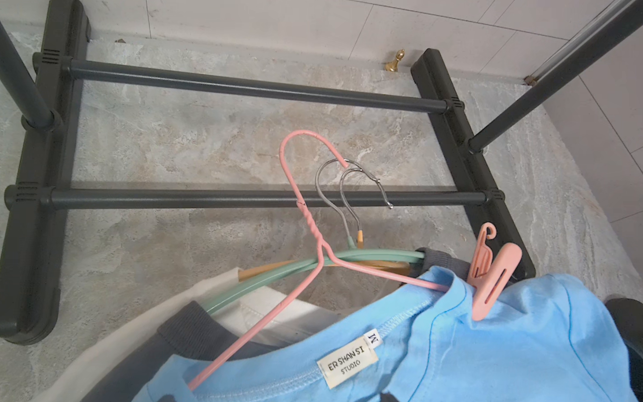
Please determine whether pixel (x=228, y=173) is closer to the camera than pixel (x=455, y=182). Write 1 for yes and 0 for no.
1

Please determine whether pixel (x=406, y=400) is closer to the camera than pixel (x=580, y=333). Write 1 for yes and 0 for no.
1

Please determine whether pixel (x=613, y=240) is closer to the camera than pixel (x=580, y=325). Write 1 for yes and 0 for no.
0

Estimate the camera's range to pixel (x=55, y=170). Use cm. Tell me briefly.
About 25.7 centimetres.

